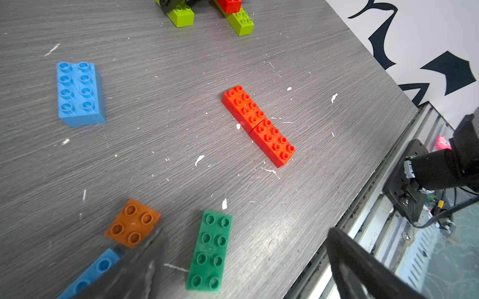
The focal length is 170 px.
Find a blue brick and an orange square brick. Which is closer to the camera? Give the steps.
Blue brick: pixel (78, 79), depth ≈ 18.3 cm
Orange square brick: pixel (135, 221), depth ≈ 15.2 cm
Compare the depths: 15.2 < 18.3
Closer: orange square brick
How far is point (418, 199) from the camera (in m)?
0.31
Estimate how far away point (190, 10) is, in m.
0.28
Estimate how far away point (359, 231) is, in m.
0.26
